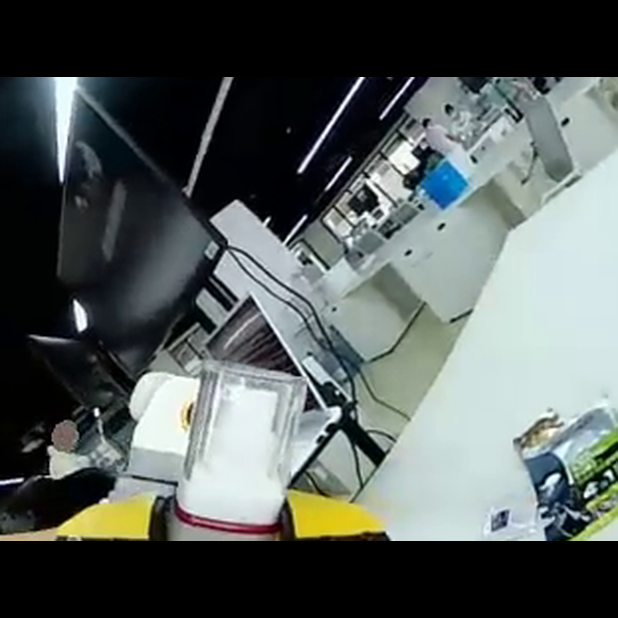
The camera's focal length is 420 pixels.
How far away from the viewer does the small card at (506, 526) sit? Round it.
Roughly 0.3 meters
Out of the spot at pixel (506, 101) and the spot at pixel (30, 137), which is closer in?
The spot at pixel (30, 137)
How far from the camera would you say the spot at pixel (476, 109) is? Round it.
Roughly 4.8 meters
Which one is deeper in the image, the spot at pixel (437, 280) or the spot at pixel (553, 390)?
The spot at pixel (437, 280)
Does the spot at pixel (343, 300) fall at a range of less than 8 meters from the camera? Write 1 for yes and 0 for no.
1
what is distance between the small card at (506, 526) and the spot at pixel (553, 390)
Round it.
Roughly 0.2 meters
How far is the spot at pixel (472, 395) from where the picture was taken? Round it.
Roughly 0.6 meters
